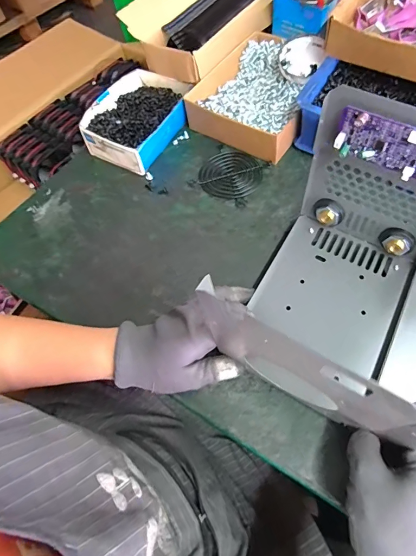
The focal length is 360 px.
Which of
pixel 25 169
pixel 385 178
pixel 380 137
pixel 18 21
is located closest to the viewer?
pixel 380 137

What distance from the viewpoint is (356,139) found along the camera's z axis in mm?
309

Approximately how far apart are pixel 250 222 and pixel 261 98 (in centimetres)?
22.7

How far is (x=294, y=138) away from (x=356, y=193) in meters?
0.178

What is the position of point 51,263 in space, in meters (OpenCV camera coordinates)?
(-0.193, -0.022, 0.480)

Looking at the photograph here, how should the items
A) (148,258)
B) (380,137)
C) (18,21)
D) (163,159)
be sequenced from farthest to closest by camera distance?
(18,21), (163,159), (148,258), (380,137)

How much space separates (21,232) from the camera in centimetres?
50.6

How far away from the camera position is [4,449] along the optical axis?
26.3 centimetres

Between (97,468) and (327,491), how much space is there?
0.205m

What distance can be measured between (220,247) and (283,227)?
8.7 cm

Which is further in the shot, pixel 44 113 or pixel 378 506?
pixel 44 113

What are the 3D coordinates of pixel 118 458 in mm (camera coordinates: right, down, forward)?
(-73, 149, 336)

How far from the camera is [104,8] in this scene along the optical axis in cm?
218.2

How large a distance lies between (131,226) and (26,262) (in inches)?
5.27

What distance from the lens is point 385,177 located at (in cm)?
34.6

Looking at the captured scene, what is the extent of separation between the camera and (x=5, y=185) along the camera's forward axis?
833 millimetres

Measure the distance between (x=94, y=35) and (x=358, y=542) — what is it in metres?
1.100

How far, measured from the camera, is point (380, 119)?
11.14 inches

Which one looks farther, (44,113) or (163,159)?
(44,113)

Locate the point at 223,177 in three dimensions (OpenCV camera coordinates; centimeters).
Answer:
(2.4, -14.8, 51.1)

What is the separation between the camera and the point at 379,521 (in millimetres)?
262

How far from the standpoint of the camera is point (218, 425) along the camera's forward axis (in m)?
0.378

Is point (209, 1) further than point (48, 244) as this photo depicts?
Yes
